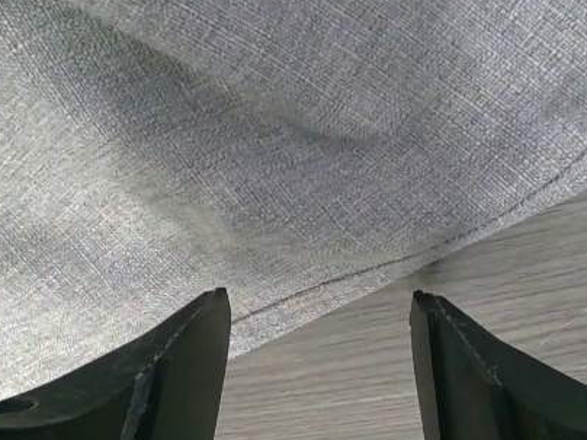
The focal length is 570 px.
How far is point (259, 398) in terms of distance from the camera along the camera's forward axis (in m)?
0.187

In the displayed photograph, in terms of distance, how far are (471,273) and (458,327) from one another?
0.136 ft

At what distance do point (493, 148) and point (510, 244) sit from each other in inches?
1.09

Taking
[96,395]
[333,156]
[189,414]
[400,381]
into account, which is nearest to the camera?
[96,395]

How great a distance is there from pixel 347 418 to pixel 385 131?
0.100 m

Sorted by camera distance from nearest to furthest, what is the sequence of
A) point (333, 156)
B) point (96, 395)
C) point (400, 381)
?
1. point (96, 395)
2. point (333, 156)
3. point (400, 381)

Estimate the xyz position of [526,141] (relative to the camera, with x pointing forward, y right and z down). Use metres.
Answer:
(0.130, 0.055, -0.018)

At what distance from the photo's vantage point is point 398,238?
14.9cm

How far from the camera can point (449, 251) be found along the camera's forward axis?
148mm

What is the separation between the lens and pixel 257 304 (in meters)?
0.167

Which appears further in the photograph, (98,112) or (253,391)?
(253,391)

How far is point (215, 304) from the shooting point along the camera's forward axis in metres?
0.136

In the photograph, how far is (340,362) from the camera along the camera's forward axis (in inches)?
6.83

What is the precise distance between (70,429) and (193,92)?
3.65 inches

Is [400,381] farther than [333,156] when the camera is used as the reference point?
Yes

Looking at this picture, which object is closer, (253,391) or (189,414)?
(189,414)

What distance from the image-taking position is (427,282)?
0.505 ft

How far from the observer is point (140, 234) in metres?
0.162

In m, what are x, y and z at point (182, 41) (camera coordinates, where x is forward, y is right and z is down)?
(0.131, -0.025, -0.040)

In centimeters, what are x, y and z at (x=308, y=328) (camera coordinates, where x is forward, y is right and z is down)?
(16.9, 0.5, 3.3)

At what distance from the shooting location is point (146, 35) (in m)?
0.130
